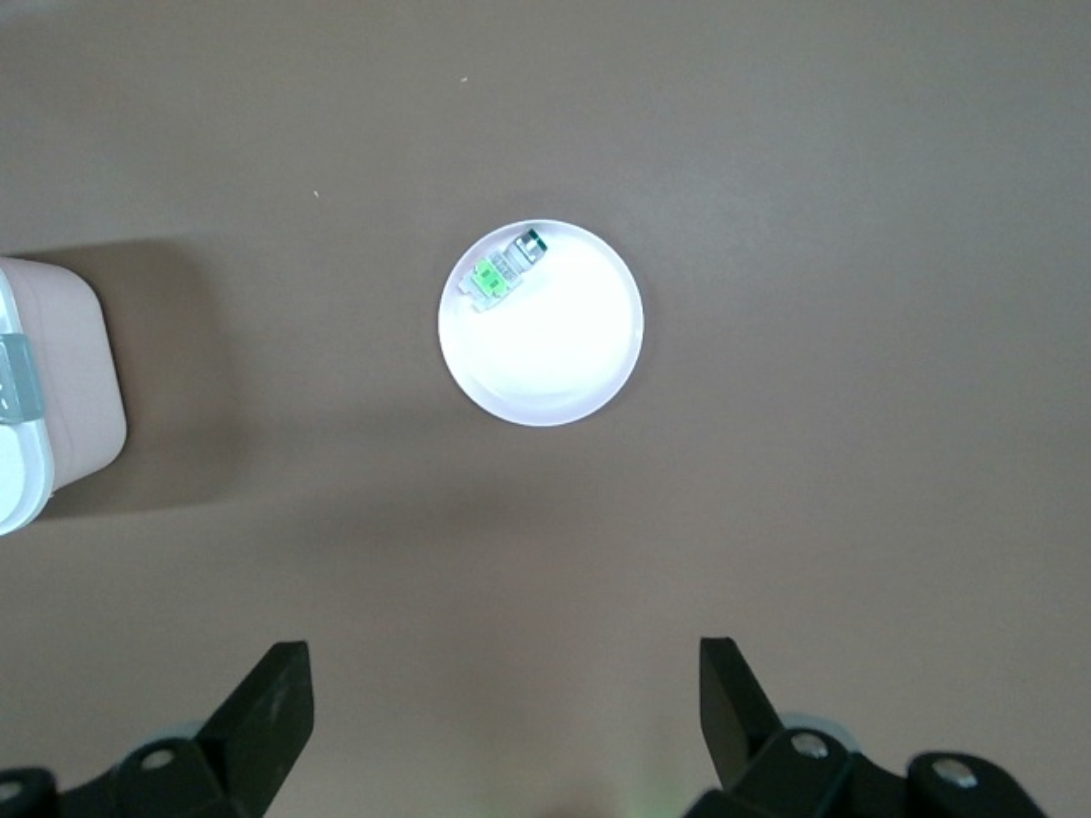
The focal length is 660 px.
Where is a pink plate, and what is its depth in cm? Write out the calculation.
Position in the image: (556, 348)
Endpoints: (541, 220), (541, 426)
Span in pixels = 426 − 220 = 206 px
Actual span ≈ 18.6 cm
Distance from the camera = focal length × actual span / span in pixels = 660 × 18.6 / 206 = 59.6 cm
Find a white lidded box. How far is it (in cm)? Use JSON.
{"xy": [43, 391], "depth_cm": 50.9}
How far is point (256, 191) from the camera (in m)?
0.601
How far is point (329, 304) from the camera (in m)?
0.616
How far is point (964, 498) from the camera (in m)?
0.624
